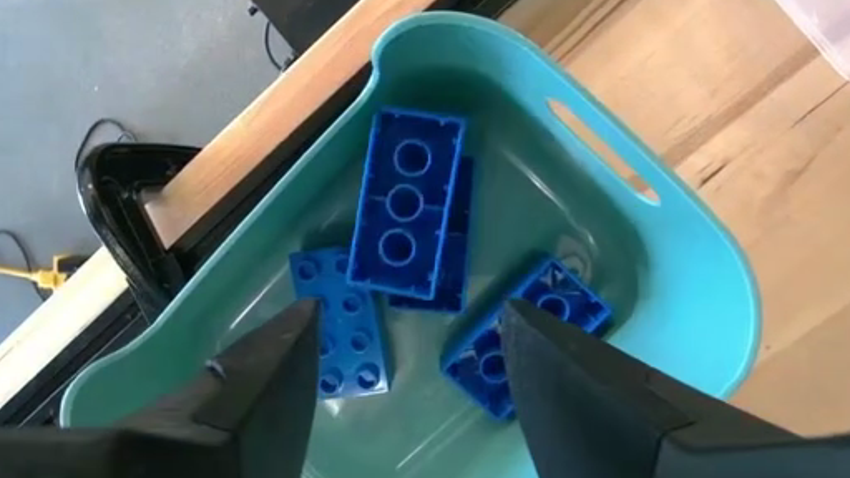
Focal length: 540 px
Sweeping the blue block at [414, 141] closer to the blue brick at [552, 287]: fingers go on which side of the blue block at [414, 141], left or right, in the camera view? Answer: left
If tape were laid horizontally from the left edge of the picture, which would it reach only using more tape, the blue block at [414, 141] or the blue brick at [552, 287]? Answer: the blue brick
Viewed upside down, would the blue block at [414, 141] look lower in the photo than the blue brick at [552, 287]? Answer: yes
